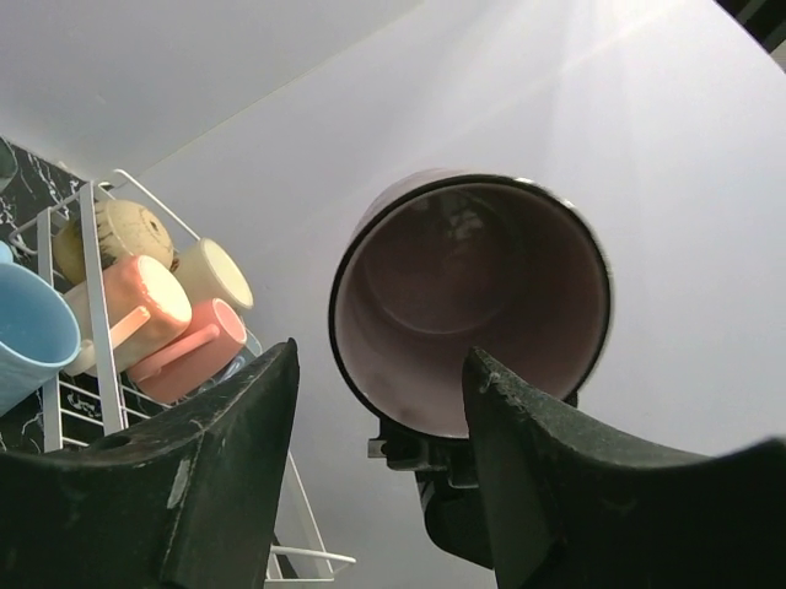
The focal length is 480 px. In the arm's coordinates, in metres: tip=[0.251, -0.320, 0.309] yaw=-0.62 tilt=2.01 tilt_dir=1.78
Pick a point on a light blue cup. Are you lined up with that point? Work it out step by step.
Light blue cup: at (39, 330)
Going straight down, the gripper lands at: (378, 359)
Gap right in the picture: about -0.148 m
Gap up in the picture: about 0.219 m
Picture right, in the arm's axes = (cos(yaw), sin(yaw)) = (cos(-0.62), sin(-0.62)) = (0.814, -0.581)
Picture up, in the arm's axes = (-sin(yaw), cos(yaw)) = (0.581, 0.814)
Move = gap right * picture right + gap up * picture up = -0.148 * (0.814, -0.581) + 0.219 * (0.581, 0.814) = (0.007, 0.264) m
New position = tip + move = (0.251, -0.320) + (0.007, 0.264) = (0.258, -0.056) m
Length of the move = sqrt(0.007^2 + 0.264^2) = 0.264 m
Lined up (within 0.02 m)? 0.264 >= 0.02, so no
